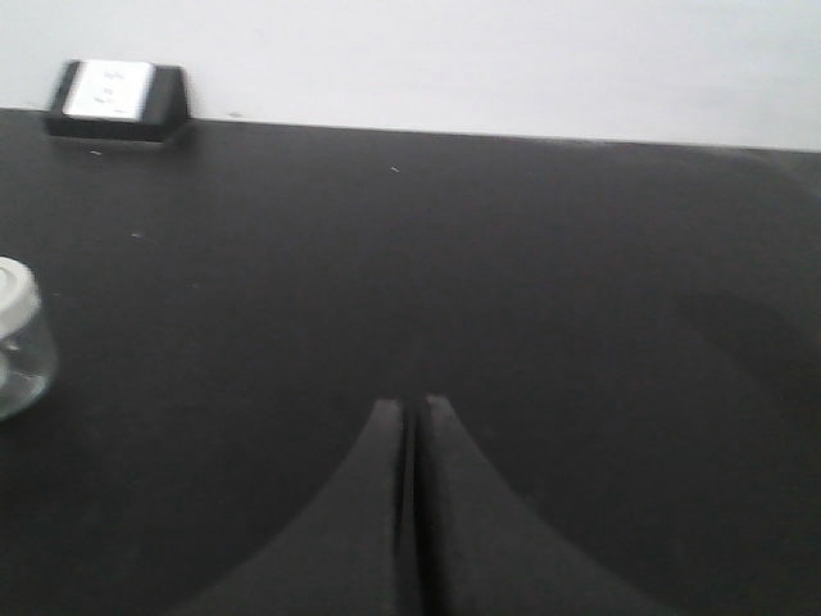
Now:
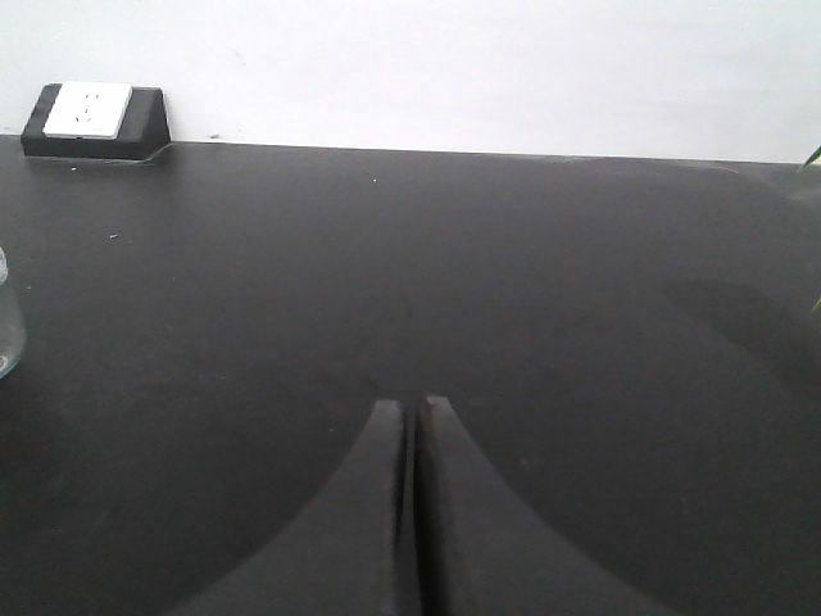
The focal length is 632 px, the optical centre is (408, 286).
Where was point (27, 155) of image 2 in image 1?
[49, 136]
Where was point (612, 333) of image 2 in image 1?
[624, 357]
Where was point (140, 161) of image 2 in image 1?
[161, 142]
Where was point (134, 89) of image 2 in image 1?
[156, 68]
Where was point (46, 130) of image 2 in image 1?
[69, 111]
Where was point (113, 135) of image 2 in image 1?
[136, 118]
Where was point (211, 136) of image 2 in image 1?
[231, 114]
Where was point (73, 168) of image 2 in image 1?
[95, 152]
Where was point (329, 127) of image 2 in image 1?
[349, 107]
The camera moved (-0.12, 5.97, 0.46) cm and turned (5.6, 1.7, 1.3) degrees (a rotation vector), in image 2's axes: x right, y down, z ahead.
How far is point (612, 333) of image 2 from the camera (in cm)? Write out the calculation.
In image 1: (624, 357)
Lens distortion: small
With the camera's turn undone = (624, 357) rotated by (-5.6, -1.7, -1.3) degrees = (609, 415)
Parallax in y = 415 - 333 = 82 px
Pixels from centre = 415 - 286 = 129 px
Depth = (focal length * move down - pixels from centre * move ahead) / parallax = (632 * 5.97 - 129 * 0.46) / 82 = (3773.04 - 59.34) / 82 = 3713.7 / 82 = 45.3 cm
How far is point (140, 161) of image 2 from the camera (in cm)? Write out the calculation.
In image 1: (161, 142)
Lens distortion: small
With the camera's turn undone = (161, 142) rotated by (-5.6, -1.7, -1.3) degrees = (141, 210)
Parallax in y = 210 - 161 = 49 px
Pixels from centre = 210 - 286 = -76 px
Depth = (focal length * move down - pixels from centre * move ahead) / parallax = (632 * 5.97 - (-76) * 0.46) / 49 = (3773.04 - (-34.96)) / 49 = 3808 / 49 = 77.7 cm
